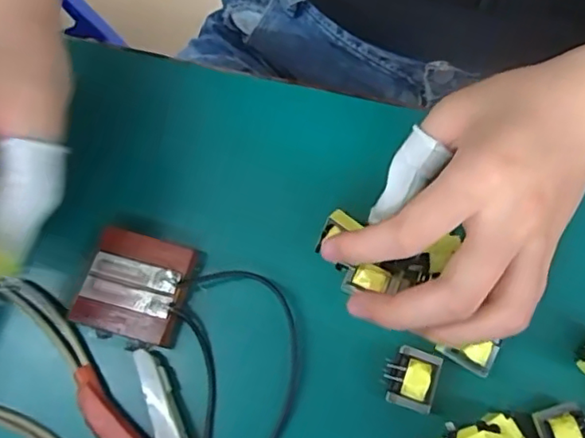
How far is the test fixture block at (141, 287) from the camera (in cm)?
28.2
